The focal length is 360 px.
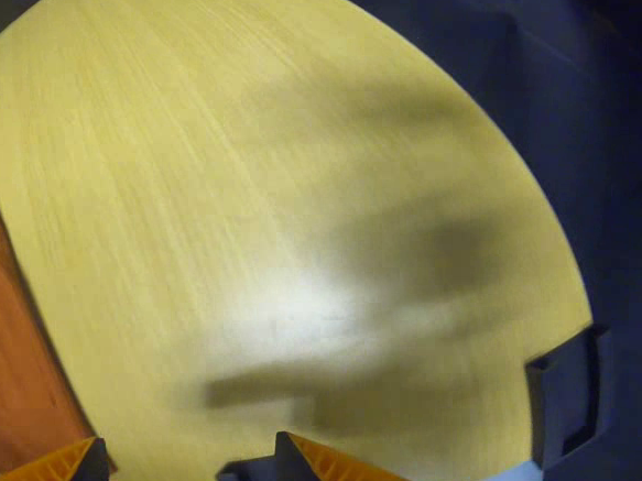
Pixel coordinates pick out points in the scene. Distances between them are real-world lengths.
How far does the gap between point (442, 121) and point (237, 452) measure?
0.257 metres

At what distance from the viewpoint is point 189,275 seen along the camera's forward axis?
20.0cm

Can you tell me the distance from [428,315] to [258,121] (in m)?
0.161

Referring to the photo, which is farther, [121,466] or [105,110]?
[105,110]

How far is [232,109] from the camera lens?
0.217m

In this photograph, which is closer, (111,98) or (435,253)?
(435,253)

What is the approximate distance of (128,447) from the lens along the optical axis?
0.604 ft

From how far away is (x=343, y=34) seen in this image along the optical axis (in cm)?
21.6

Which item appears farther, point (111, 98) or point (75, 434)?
point (111, 98)

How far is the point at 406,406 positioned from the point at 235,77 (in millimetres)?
255

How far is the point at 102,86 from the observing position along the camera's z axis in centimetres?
24.2

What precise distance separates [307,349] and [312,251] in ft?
0.197

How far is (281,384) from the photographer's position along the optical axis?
0.183 m

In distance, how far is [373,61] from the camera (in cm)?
20.9

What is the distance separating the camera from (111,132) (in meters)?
0.229

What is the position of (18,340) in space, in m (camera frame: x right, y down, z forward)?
(-0.245, 0.092, 0.201)

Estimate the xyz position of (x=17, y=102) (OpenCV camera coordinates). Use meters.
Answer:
(-0.313, -0.199, 0.262)

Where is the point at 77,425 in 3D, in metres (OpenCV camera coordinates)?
(-0.174, 0.161, 0.185)

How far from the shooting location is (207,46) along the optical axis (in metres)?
0.232

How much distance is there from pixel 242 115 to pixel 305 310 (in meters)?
0.144

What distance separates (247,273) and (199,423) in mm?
112
